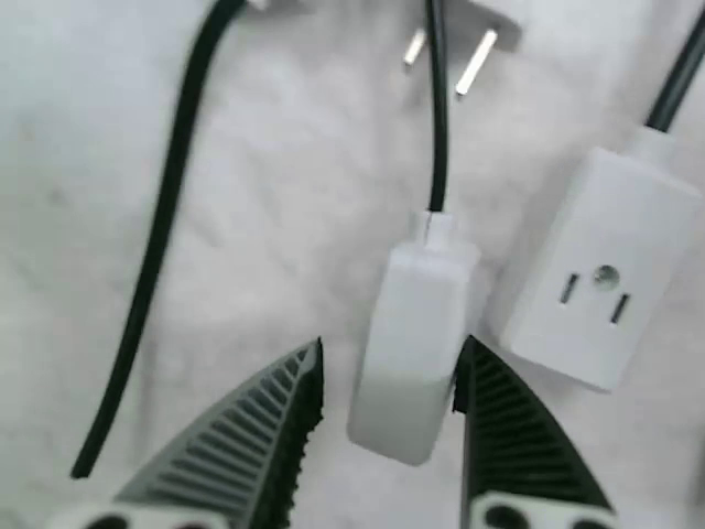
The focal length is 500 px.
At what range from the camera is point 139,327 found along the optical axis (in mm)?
141

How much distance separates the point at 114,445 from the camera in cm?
15.8

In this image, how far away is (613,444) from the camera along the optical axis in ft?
0.458

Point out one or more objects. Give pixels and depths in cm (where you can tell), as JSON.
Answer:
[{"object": "blocky white plug", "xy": [413, 353], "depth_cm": 10.4}, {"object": "outlet socket", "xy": [589, 291], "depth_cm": 10.4}, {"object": "thin black cord", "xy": [440, 122]}]

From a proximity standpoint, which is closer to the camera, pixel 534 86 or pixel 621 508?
pixel 534 86

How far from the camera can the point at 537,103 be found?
11.7cm

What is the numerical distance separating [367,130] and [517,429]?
0.075 meters

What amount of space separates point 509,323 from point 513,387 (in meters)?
0.014

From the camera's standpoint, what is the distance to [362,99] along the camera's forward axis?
12.1 cm

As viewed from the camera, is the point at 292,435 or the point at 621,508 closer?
the point at 292,435

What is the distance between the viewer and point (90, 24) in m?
0.122

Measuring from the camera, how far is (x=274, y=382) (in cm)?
9.9

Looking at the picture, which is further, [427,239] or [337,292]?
[337,292]

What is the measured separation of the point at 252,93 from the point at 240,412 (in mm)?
76

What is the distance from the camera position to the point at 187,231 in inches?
5.33

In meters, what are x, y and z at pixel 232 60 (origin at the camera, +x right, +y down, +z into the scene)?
(-0.029, -0.050, 0.121)

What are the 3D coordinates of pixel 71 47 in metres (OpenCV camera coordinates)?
(-0.070, -0.054, 0.124)

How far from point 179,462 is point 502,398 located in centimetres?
6.2
